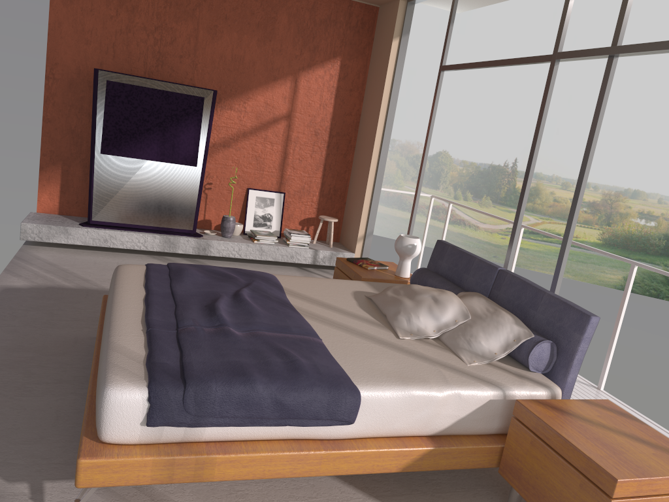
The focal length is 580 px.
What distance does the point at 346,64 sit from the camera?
690 centimetres

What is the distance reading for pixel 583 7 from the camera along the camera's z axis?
67.8 feet

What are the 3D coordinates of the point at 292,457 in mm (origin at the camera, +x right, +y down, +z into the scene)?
(-178, 873, 2447)

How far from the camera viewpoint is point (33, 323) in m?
4.05

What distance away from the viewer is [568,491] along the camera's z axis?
2.37 metres

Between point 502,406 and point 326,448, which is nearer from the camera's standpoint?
point 326,448

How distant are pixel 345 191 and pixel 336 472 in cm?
505

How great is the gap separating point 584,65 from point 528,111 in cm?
241

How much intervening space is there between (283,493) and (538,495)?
113 cm

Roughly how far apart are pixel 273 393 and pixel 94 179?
14.3 ft

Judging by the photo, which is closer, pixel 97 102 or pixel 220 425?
pixel 220 425

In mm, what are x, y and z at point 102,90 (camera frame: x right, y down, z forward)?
(-2310, -1600, 5779)

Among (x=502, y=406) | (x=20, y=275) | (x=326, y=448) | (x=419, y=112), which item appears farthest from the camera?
(x=419, y=112)

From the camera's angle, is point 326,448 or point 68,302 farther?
point 68,302

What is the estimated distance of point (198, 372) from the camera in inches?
93.4

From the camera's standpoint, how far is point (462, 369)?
2.96 m

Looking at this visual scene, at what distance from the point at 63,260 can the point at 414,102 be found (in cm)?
1948

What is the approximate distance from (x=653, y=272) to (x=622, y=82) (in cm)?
693

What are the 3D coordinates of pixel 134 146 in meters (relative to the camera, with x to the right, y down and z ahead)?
(-2.06, -1.08, 5.97)

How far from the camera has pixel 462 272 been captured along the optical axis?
13.4 ft

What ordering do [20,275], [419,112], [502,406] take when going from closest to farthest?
[502,406]
[20,275]
[419,112]

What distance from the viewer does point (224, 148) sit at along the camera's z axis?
6684 mm

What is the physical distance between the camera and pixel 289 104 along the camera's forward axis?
680 centimetres
